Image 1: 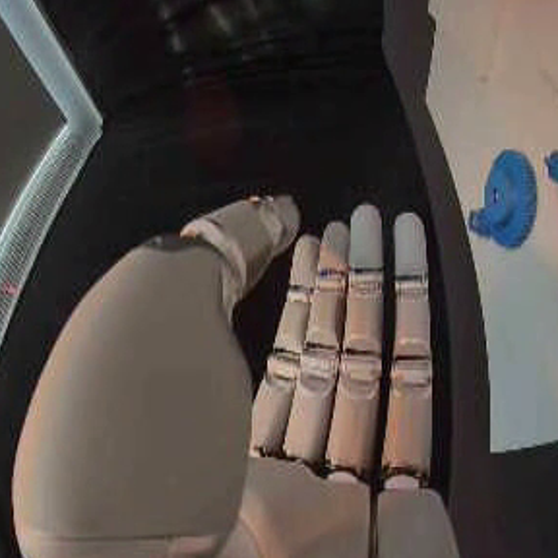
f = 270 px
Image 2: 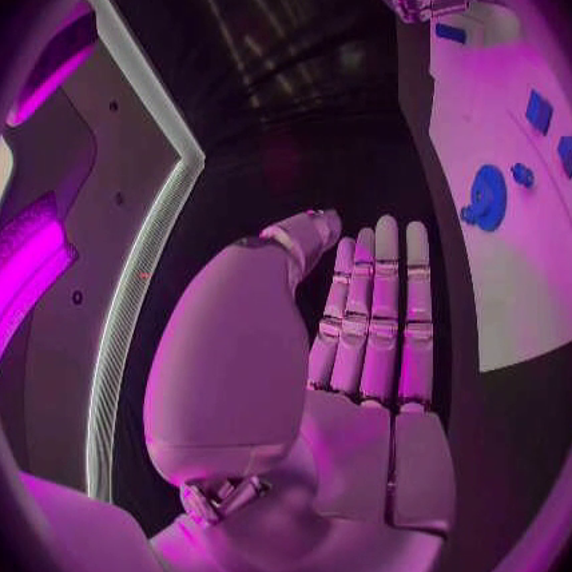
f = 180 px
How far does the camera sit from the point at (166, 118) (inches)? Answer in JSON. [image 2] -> {"estimate_in": 43.9}
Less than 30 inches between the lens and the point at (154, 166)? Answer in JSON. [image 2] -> {"estimate": false}
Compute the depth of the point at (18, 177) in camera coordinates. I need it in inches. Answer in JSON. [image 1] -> {"estimate_in": 38.4}
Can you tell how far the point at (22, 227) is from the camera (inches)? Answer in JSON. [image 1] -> {"estimate_in": 39.9}
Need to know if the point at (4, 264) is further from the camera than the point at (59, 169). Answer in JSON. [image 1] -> {"estimate": false}
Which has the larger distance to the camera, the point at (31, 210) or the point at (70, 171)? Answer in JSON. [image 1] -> {"estimate": "point at (70, 171)"}
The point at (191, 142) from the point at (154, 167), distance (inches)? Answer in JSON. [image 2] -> {"estimate_in": 16.1}
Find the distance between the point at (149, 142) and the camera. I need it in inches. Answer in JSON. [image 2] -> {"estimate_in": 42.6}
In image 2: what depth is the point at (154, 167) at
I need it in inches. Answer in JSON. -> {"estimate_in": 47.5}
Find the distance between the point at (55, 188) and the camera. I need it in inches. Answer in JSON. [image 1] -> {"estimate_in": 46.6}
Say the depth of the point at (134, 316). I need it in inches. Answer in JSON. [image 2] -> {"estimate_in": 49.6}
